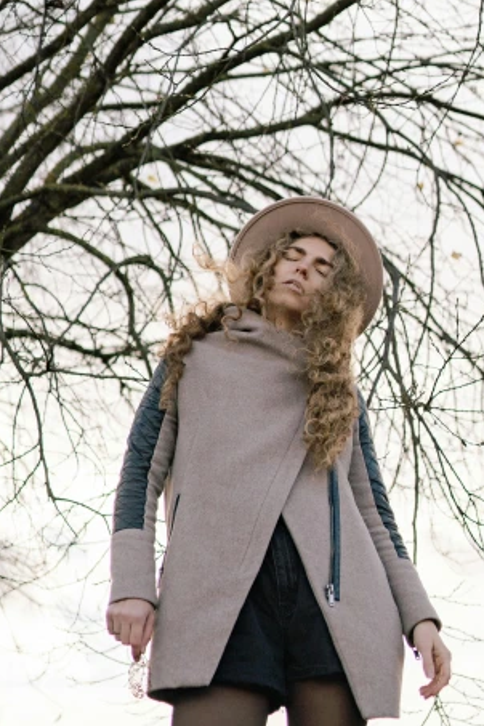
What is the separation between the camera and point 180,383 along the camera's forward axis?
2334mm

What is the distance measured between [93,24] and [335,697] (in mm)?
4354

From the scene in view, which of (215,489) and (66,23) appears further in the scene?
(66,23)

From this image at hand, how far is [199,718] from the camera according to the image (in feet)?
6.60

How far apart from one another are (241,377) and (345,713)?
64cm

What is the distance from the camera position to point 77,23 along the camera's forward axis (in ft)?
16.3

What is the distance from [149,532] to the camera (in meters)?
2.17

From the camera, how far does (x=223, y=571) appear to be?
209cm

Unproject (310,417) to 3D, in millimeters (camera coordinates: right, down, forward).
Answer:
(128, 102, 2298)

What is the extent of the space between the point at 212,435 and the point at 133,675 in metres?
0.45

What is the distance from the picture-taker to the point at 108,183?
564cm

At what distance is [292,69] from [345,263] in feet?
3.93

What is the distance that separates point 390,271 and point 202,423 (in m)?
1.91

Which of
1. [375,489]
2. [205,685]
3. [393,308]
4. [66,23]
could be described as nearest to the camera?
[205,685]

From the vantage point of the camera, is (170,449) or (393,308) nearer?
(170,449)

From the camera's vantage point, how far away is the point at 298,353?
238 cm

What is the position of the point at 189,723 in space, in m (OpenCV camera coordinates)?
(-0.08, 0.59, 2.02)

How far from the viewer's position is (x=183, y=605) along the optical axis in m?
2.08

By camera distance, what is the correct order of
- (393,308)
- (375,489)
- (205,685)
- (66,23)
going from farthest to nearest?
(66,23) > (393,308) > (375,489) > (205,685)

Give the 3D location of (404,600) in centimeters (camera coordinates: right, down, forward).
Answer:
(30, 44, 230)

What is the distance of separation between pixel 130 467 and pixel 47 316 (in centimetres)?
232

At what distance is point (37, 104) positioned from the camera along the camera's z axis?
4.61 meters

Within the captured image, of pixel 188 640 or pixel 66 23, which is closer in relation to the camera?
pixel 188 640
